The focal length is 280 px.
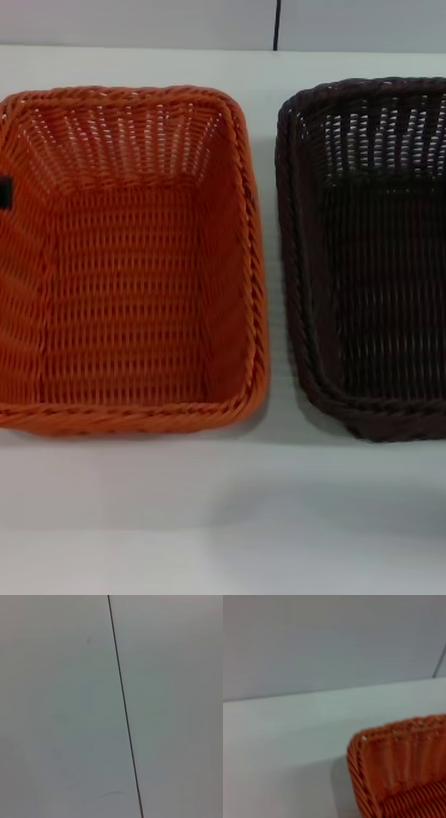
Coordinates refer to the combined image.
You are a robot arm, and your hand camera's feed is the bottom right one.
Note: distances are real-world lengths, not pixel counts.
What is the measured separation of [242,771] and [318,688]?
18.5 cm

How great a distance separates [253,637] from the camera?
0.374 m

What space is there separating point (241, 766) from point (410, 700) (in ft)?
0.924

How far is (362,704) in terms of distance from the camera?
45.5 centimetres

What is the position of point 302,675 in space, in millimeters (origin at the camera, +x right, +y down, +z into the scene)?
(-50, -48, 439)

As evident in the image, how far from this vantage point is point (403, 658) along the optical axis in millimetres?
469

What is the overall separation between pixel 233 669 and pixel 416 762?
0.273 meters

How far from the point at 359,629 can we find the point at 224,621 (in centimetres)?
18.3

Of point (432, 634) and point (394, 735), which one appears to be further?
point (432, 634)

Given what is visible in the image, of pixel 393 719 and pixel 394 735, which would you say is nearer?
pixel 394 735

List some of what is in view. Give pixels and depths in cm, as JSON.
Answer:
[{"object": "orange basket", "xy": [414, 767], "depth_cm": 33.1}]

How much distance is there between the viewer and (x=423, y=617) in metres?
0.419

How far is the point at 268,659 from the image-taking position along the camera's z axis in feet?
1.318

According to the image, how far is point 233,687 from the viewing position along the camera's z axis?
419 millimetres

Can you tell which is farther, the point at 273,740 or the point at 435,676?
the point at 435,676

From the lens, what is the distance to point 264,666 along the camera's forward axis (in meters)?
0.409

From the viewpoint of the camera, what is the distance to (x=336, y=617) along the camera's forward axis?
0.385m

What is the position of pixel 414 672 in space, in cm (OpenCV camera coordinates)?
(13.8, -5.9, 50.0)
